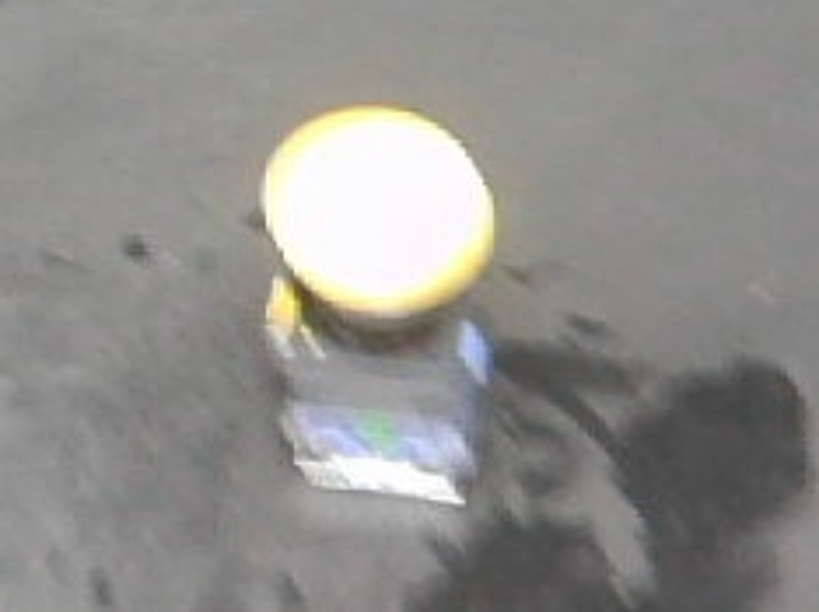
- Does the yellow button at (379, 204) have a width larger than 0.05 m? Answer yes or no.
- no
